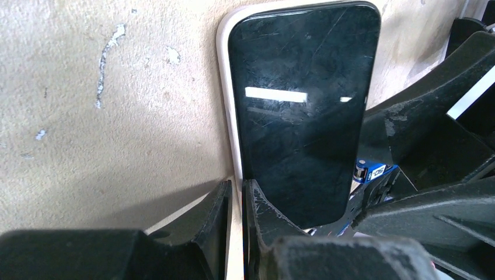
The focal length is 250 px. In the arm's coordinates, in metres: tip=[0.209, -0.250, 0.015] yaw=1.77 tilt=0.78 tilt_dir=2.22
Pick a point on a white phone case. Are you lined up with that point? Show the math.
White phone case: pixel (225, 87)
Going straight down, the gripper lands at: (237, 184)
Gap right in the picture ≈ -0.005 m
Gap up in the picture ≈ 0.058 m
Picture right, in the arm's axes = (cos(yaw), sin(yaw)) = (cos(1.77), sin(1.77)) = (-0.198, 0.980)
Picture up, in the arm's axes = (-sin(yaw), cos(yaw)) = (-0.980, -0.198)
Move = gap right × picture right + gap up × picture up = -0.005 × (-0.198, 0.980) + 0.058 × (-0.980, -0.198) = (-0.056, -0.016) m
Target = tip + move = (0.209, -0.250) + (-0.056, -0.016) = (0.153, -0.266) m
Length of the move = √((-0.056)² + (-0.016)²) = 0.058 m
Lined up (within 0.02 m)? 0.058 ≥ 0.02, so no
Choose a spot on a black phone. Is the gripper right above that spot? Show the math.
Black phone: pixel (300, 111)
Going straight down, the gripper lands at: (237, 184)
Gap right in the picture ≈ 0.028 m
Gap up in the picture ≈ 0.044 m
Picture right, in the arm's axes = (cos(yaw), sin(yaw)) = (cos(1.77), sin(1.77)) = (-0.198, 0.980)
Picture up, in the arm's axes = (-sin(yaw), cos(yaw)) = (-0.980, -0.198)
Move = gap right × picture right + gap up × picture up = 0.028 × (-0.198, 0.980) + 0.044 × (-0.980, -0.198) = (-0.049, 0.019) m
Target = tip + move = (0.209, -0.250) + (-0.049, 0.019) = (0.160, -0.231) m
Length of the move = √((-0.049)² + 0.019²) = 0.053 m
Lined up (within 0.02 m)? 0.053 ≥ 0.02, so no
